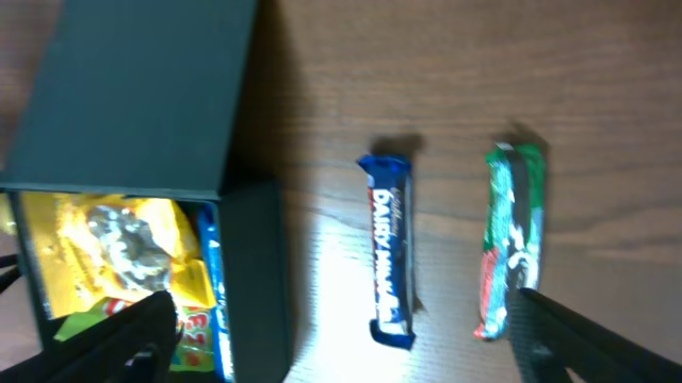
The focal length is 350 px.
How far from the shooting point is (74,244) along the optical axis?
0.279m

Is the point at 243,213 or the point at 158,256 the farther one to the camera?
the point at 158,256

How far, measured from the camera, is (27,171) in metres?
0.262

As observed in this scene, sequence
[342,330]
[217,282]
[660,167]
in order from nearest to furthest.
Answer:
1. [660,167]
2. [217,282]
3. [342,330]

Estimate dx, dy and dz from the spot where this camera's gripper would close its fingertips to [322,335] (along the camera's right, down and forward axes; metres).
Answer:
(-0.013, 0.092, 0.205)

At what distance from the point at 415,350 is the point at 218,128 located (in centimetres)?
22.5

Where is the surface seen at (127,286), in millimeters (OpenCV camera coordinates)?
(-171, 79, 278)

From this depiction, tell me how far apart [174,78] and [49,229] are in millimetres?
175

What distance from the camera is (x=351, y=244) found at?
275mm

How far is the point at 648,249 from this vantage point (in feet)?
0.701

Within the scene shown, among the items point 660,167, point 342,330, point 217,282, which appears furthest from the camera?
point 342,330

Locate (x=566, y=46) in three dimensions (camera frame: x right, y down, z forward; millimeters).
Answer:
(137, -86, 205)

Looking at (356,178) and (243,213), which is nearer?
(243,213)

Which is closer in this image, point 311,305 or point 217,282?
point 217,282

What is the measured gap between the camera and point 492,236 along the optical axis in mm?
226

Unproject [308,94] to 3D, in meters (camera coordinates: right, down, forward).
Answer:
(-0.022, -0.072, 0.260)

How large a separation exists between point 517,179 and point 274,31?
198mm

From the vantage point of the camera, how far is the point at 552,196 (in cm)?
22.4

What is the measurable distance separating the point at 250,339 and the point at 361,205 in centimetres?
12.7

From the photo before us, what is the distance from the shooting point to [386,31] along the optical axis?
0.234 m

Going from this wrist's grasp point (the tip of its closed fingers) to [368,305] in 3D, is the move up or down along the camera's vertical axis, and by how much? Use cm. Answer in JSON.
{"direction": "down", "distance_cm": 6.0}

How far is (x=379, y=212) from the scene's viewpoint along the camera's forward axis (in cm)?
23.2

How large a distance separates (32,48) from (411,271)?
41.1cm

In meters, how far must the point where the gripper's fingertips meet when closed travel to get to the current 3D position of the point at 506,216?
0.159

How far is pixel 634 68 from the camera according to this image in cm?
19.8

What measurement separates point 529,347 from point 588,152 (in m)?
0.182

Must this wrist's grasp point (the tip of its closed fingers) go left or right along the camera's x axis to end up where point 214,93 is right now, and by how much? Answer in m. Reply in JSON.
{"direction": "left", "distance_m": 0.081}
